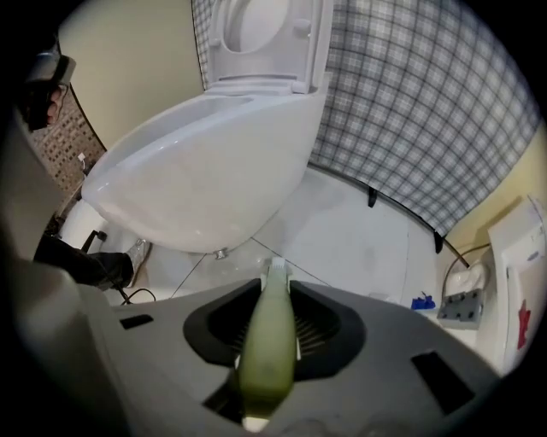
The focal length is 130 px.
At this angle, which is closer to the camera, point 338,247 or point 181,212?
point 181,212

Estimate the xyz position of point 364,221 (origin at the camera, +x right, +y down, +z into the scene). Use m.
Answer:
(0.431, 0.025, 0.546)

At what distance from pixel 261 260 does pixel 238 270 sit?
0.296 ft

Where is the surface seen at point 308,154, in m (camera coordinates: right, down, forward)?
(0.119, -0.223, 0.426)

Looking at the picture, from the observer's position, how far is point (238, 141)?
0.175 meters

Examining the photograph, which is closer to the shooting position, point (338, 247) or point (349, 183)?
point (338, 247)

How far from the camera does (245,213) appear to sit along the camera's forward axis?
12.80 inches

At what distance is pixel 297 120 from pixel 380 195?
0.652m

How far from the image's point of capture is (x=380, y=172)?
1.654 feet

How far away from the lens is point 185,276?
15.52 inches

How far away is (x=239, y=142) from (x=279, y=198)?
0.891 ft

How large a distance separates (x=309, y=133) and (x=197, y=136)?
32.3cm

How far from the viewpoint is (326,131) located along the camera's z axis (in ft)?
1.720

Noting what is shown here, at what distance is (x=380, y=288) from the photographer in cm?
39.0

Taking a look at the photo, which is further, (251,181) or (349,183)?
(349,183)

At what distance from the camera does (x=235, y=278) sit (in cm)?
41.2

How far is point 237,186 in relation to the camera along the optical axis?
0.239 metres
